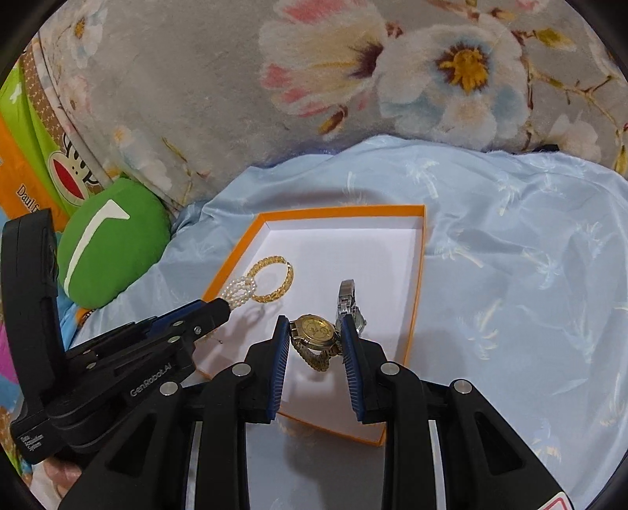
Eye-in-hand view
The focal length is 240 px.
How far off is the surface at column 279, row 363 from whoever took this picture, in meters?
Approximately 0.085 meters.
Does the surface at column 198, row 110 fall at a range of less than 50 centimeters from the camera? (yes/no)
Yes
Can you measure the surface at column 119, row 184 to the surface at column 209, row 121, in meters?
Just about 0.343 meters.
